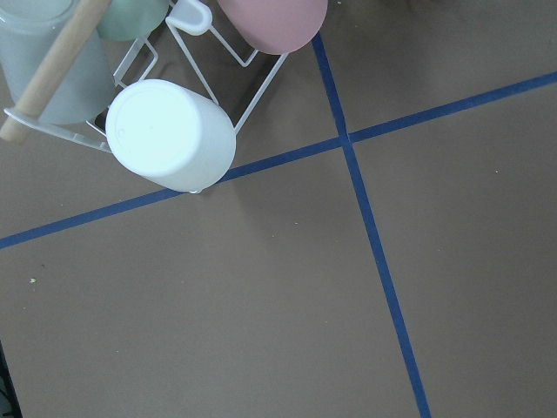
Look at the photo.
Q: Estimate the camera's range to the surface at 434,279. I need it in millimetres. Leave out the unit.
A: 383
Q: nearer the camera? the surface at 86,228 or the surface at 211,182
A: surface at 211,182
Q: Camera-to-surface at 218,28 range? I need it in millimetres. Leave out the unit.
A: 394
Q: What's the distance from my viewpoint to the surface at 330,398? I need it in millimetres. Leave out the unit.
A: 392
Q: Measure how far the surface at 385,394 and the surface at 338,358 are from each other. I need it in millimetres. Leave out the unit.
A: 56
